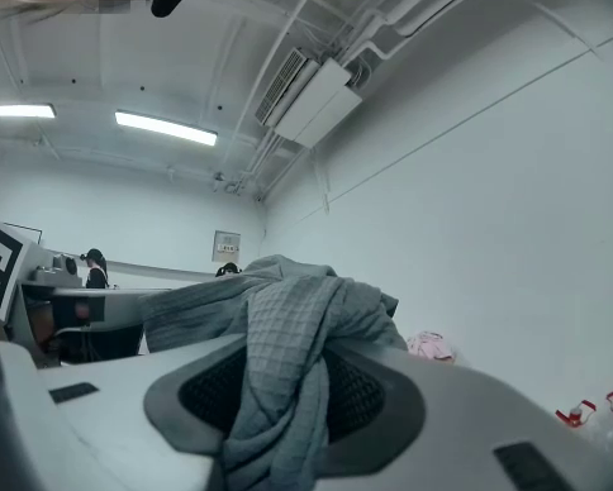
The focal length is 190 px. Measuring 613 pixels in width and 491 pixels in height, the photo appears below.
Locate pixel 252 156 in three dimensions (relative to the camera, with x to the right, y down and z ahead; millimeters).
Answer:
(-850, -1449, 2835)

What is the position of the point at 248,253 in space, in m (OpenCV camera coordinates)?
(-1.060, 0.158, 3.432)

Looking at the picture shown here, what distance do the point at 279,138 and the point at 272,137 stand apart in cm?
9.3

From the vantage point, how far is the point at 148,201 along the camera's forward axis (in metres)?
2.529

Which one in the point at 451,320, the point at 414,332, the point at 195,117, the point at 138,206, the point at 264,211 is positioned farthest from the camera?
the point at 264,211

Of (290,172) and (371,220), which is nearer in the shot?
(371,220)

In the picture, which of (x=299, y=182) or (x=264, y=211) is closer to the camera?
(x=299, y=182)

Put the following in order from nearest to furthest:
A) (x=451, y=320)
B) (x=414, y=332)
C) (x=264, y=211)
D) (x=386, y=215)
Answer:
(x=451, y=320) < (x=414, y=332) < (x=386, y=215) < (x=264, y=211)

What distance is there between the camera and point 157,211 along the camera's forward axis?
2600 millimetres

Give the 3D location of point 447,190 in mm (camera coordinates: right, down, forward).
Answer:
(959, -359, 1135)

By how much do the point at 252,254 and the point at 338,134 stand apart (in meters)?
2.471

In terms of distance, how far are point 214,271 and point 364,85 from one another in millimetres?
3337

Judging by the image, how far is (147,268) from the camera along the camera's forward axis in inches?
94.91

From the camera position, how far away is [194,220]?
9.673ft

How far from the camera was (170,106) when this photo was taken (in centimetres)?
183.0

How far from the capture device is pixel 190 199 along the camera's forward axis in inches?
116.72

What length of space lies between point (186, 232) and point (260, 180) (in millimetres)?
1590

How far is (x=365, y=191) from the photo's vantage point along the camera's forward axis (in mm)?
1744

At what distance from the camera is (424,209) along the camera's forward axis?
1.268m

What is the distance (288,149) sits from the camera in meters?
2.680

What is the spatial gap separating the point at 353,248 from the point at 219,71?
7.916ft

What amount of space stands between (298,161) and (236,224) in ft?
5.297

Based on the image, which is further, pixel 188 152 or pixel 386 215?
pixel 188 152
